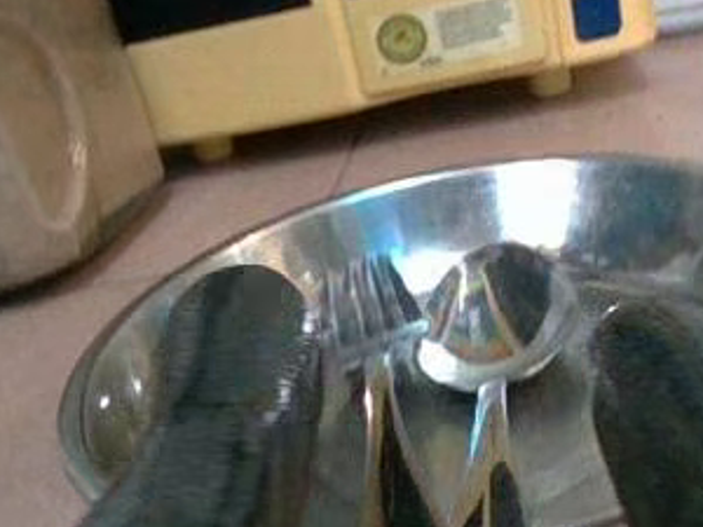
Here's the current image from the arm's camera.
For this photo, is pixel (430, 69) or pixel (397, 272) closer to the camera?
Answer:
Pixel (397, 272)
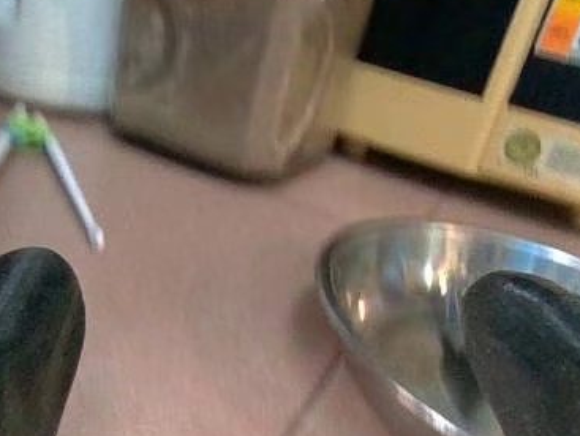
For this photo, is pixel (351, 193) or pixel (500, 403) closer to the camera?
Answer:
Pixel (500, 403)
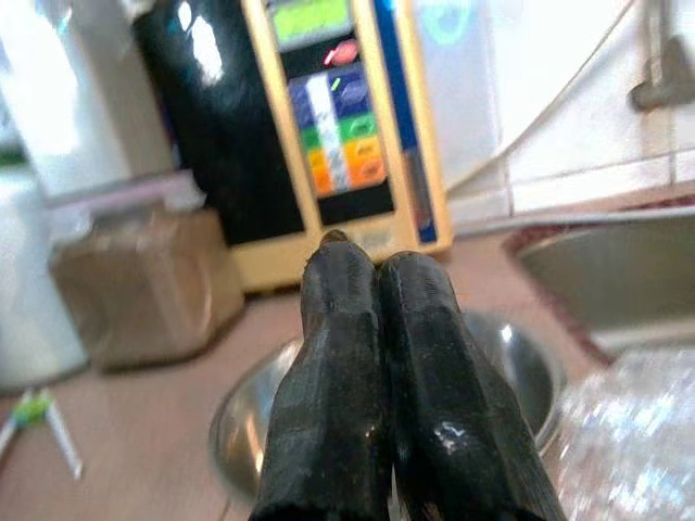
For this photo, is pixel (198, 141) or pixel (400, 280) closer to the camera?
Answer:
Pixel (400, 280)
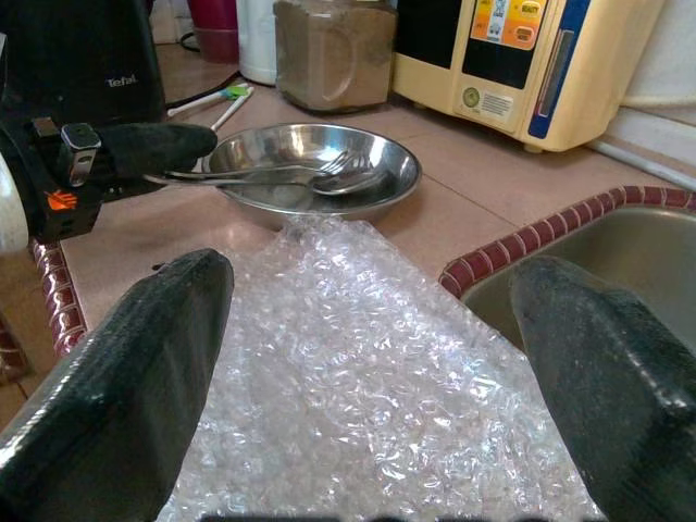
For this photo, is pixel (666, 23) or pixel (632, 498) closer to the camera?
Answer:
Pixel (632, 498)
